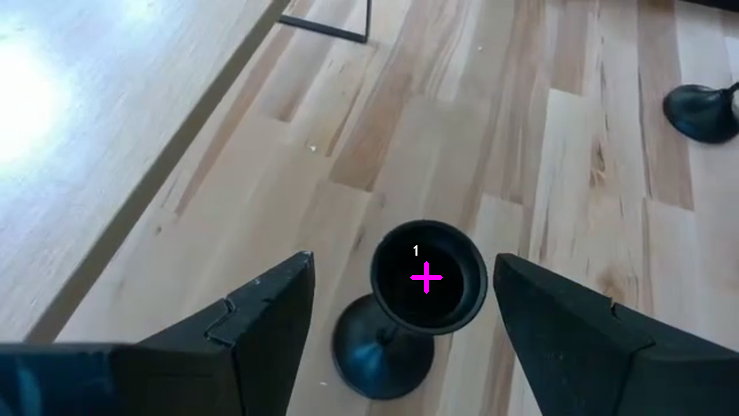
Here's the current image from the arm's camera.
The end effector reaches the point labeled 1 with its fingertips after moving 0.8 centimetres right, 0.6 centimetres down and 1.0 centimetres forward.
